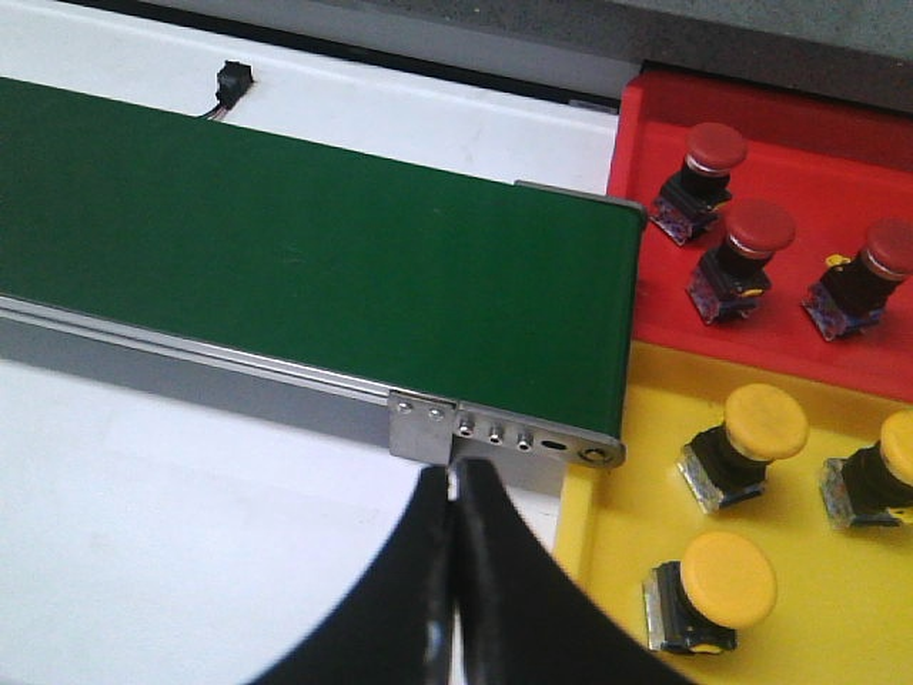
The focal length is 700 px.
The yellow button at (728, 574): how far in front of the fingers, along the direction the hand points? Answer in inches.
5.2 inches
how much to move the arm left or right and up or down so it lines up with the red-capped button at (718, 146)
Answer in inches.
6.1 inches right; 0.9 inches up
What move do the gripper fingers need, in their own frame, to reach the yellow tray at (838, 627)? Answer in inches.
7.2 inches right; 7.4 inches down; 6.9 inches forward
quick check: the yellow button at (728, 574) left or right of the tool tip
Right
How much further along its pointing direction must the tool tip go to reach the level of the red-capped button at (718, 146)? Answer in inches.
13.4 inches
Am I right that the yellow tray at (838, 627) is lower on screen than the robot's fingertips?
Yes
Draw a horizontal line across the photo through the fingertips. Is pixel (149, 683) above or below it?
Below
